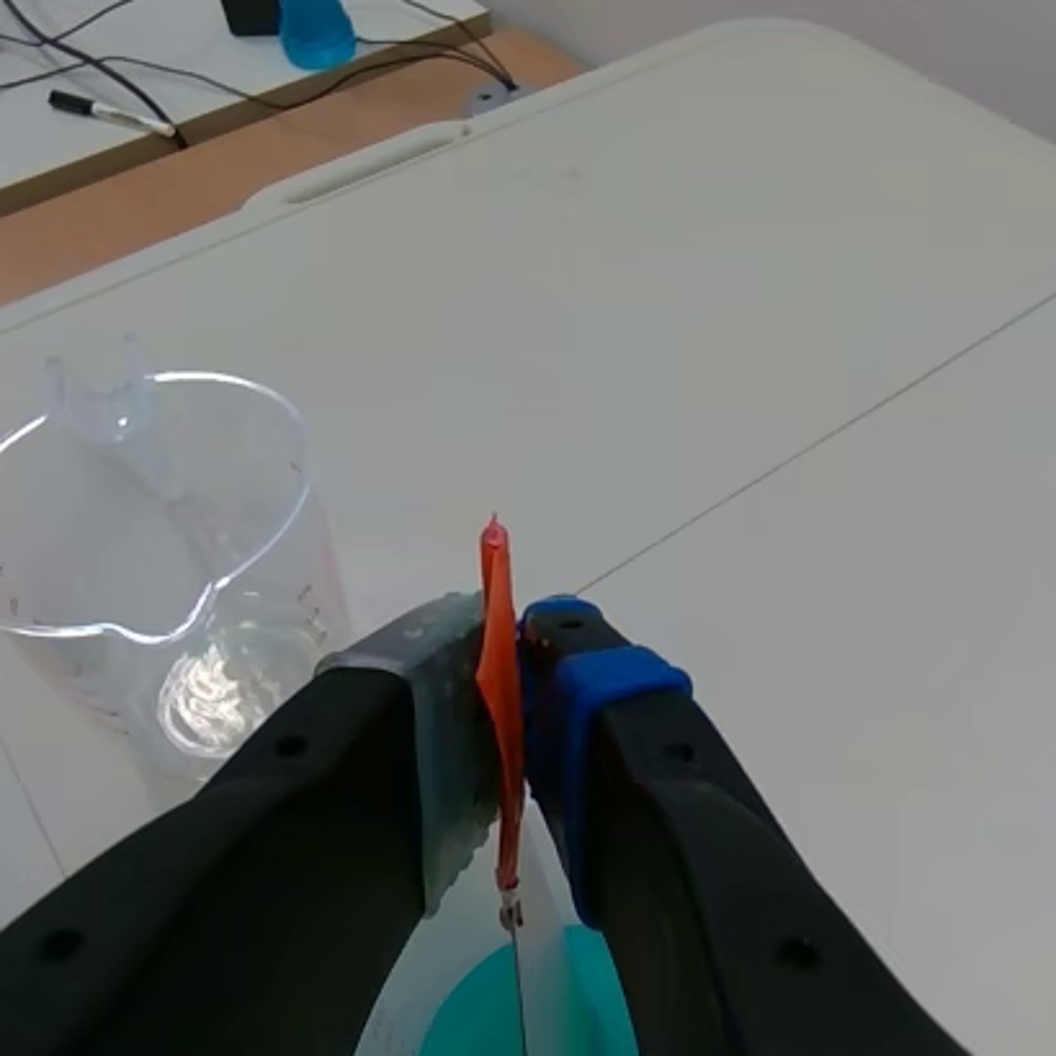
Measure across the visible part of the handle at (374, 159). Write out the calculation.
Real size ~ 12.1 cm
Opposite edges: (244, 210), (468, 124)
Apparent size = sqrt((468 - 244)**2 + (210 - 124)**2) = 240 px
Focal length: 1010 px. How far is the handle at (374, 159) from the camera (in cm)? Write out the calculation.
Depth = focal length * real size / apparent size = 1010 * 12.1 / 240 = 50.9 cm
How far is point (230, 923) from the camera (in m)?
0.073
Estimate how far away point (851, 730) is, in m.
0.318
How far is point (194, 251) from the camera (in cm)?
44.5
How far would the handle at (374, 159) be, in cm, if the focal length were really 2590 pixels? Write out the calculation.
Depth = focal length * real size / apparent size = 2590 * 12.1 / 240 = 130.6 cm
